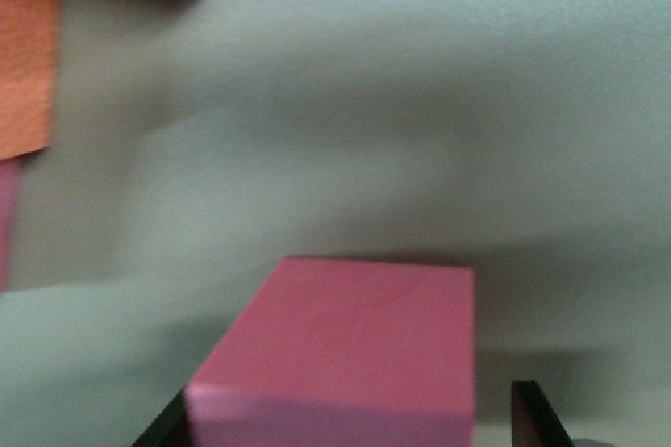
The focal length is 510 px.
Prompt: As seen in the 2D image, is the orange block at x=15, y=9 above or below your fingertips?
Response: above

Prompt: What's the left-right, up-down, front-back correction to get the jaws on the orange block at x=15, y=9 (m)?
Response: left by 0.088, then up by 0.113, then back by 0.020

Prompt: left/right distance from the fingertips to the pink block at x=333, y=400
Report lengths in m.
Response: left by 0.002

